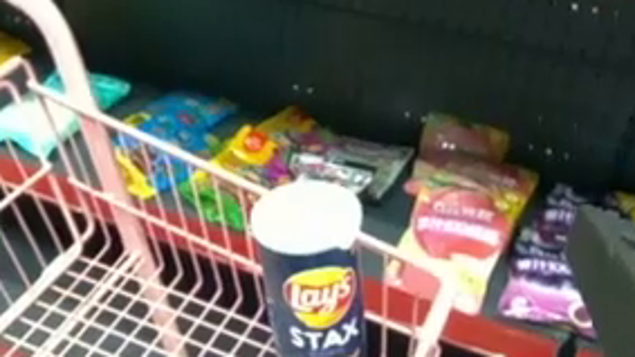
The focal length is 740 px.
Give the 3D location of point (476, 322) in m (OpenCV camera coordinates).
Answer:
(0.169, 0.157, 0.795)

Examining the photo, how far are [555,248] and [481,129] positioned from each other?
0.681ft

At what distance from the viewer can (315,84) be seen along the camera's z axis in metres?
1.060

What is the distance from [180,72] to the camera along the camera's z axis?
3.690 feet

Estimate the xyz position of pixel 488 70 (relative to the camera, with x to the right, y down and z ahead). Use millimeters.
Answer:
(209, -131, 963)

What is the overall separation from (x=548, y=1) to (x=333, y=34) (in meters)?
0.267

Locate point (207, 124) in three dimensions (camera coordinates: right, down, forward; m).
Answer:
(-0.156, -0.073, 1.026)

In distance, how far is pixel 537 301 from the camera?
0.799 metres

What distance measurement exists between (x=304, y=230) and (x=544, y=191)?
24.01 inches

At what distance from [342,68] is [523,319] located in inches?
16.90

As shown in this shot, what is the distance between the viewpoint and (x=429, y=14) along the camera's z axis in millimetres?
947

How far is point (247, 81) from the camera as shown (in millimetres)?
1095

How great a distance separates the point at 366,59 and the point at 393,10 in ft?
0.259

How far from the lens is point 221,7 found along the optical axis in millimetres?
1041

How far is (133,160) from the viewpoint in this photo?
91.3 centimetres

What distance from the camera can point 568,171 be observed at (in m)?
1.004

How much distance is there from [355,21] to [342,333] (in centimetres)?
59.5

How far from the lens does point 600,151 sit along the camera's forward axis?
0.975 meters
